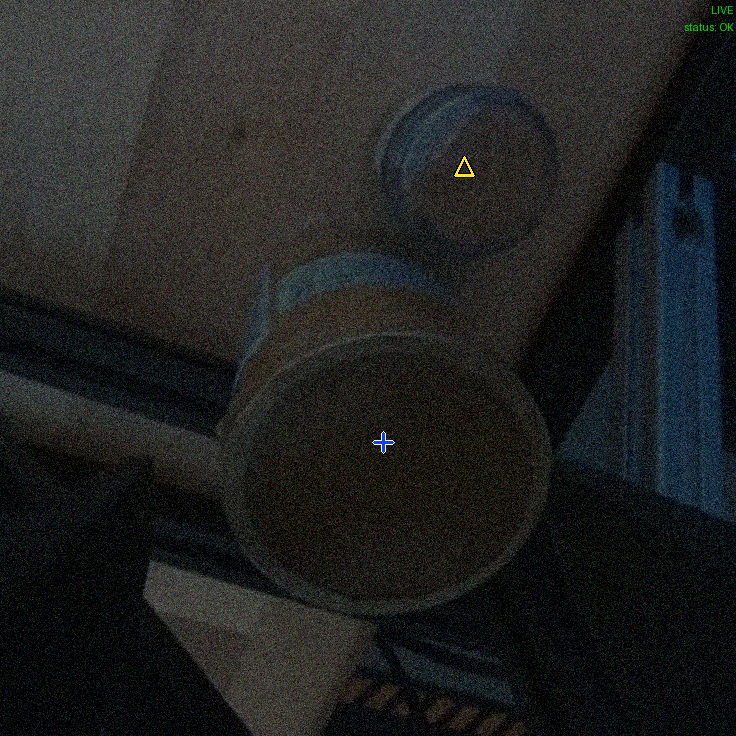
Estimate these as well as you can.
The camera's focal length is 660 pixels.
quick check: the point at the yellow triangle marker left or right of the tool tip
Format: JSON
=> {"estimate": "right"}
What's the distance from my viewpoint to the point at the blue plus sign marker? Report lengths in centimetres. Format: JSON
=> {"estimate_cm": 11.7}
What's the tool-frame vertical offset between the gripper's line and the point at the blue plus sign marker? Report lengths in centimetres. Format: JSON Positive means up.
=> {"up_cm": 0.4}
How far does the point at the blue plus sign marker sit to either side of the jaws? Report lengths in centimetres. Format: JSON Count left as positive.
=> {"left_cm": -0.9}
